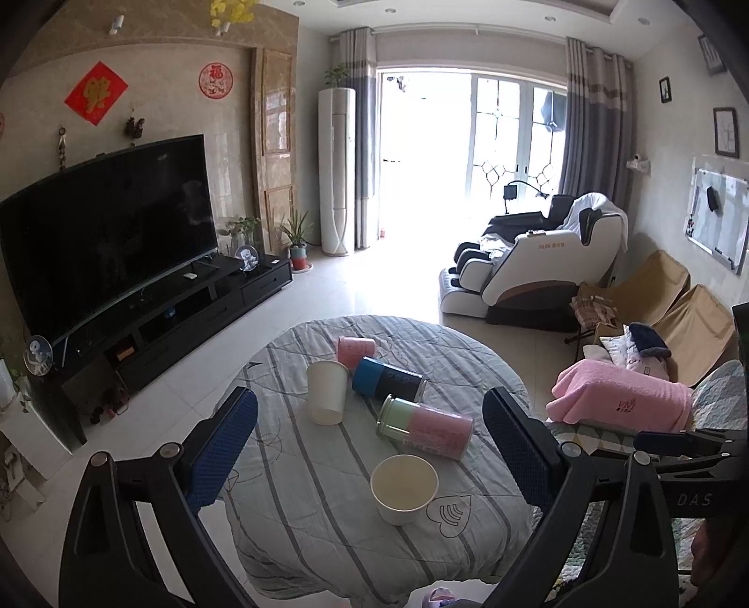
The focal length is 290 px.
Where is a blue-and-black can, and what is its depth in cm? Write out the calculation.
Pixel: (375, 379)
Endpoints: (354, 372), (421, 395)
Apparent size = √((421 - 354)² + (395 - 372)²) = 71 px
Real size ≈ 11.4 cm
Depth = focal length · real size / apparent size = 290 · 11.4 / 71 = 46.6 cm
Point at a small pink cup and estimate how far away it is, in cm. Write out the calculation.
Pixel: (352, 349)
Endpoints: (336, 352), (373, 355)
Apparent size = √((373 - 336)² + (355 - 352)²) = 37 px
Real size ≈ 6.6 cm
Depth = focal length · real size / apparent size = 290 · 6.6 / 37 = 51.7 cm
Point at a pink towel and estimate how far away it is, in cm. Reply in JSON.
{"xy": [607, 393], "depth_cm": 64.5}
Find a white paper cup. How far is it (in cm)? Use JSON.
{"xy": [404, 482], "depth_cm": 27.6}
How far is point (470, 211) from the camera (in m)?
2.714
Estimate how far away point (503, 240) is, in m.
2.012
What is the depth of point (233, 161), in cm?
185.9
